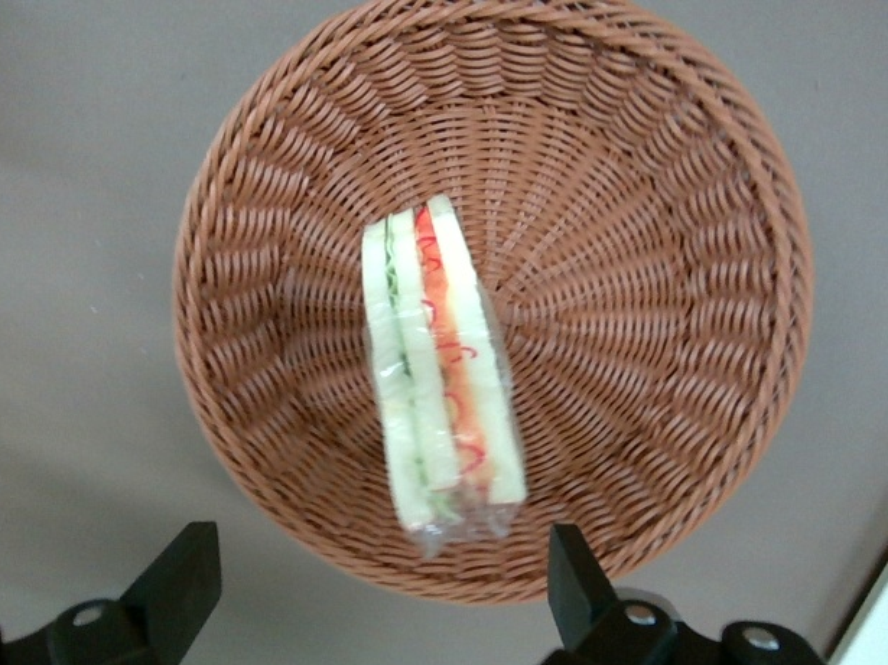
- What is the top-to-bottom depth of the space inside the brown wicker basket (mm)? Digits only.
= 46
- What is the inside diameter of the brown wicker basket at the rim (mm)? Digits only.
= 275
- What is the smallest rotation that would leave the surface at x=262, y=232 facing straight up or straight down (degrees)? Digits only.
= 63
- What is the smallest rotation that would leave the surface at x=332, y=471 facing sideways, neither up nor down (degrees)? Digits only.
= 30
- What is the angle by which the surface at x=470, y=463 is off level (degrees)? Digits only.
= 33
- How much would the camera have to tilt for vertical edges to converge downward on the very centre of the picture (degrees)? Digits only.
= 12
